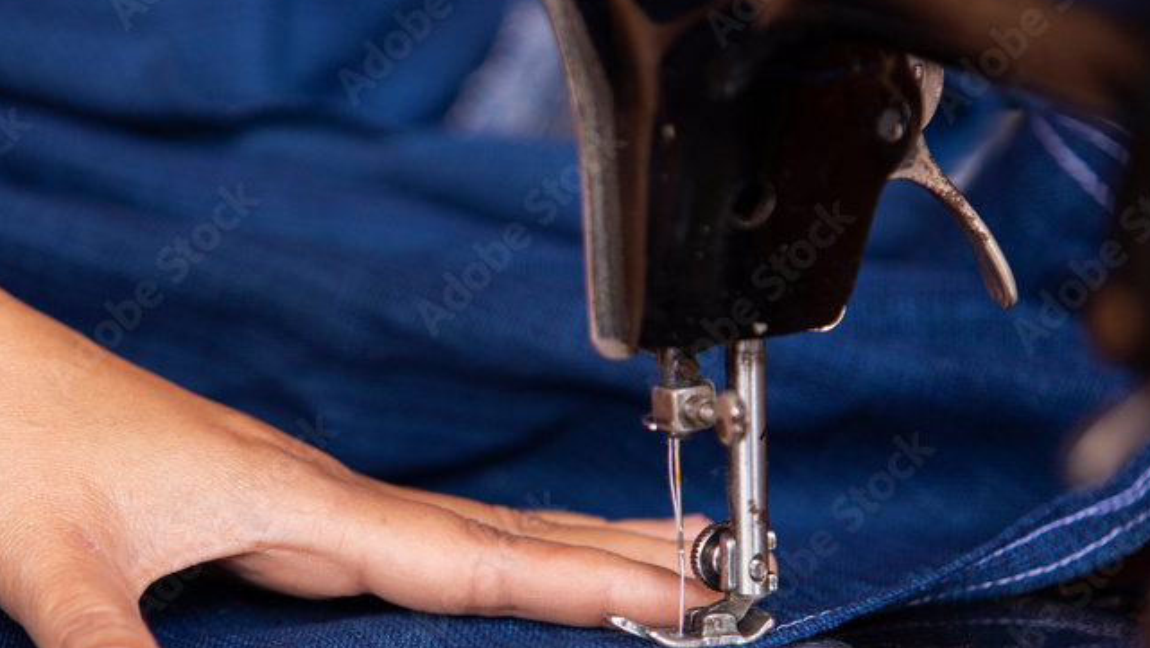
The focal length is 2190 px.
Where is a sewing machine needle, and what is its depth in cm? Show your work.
Pixel: (679, 523)
Endpoints: (671, 438), (684, 625)
Apparent size = sqrt((684 - 671)^2 + (625 - 438)^2) = 187 px
True size: about 3.3 cm
Depth = focal length * true size / apparent size = 2190 * 3.3 / 187 = 38.6 cm
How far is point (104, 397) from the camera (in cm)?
40.9
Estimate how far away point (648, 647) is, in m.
0.386
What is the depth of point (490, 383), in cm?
49.1
